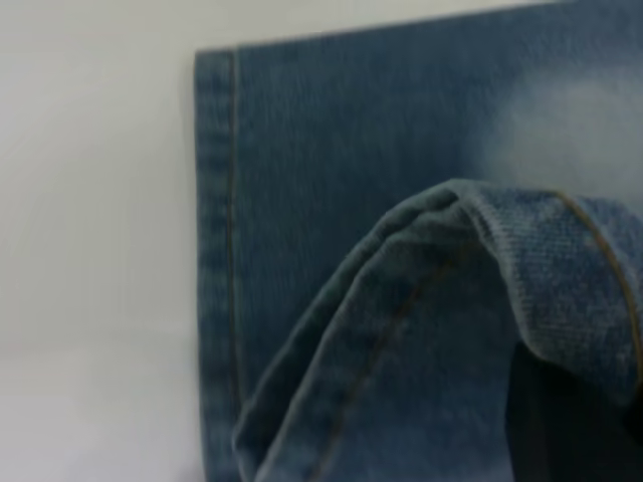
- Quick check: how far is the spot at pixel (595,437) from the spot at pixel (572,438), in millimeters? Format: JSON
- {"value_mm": 4}
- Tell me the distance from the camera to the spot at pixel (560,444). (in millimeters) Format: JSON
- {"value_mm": 89}
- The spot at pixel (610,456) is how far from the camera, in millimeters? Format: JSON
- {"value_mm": 85}
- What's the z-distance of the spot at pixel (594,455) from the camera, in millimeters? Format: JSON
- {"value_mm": 85}
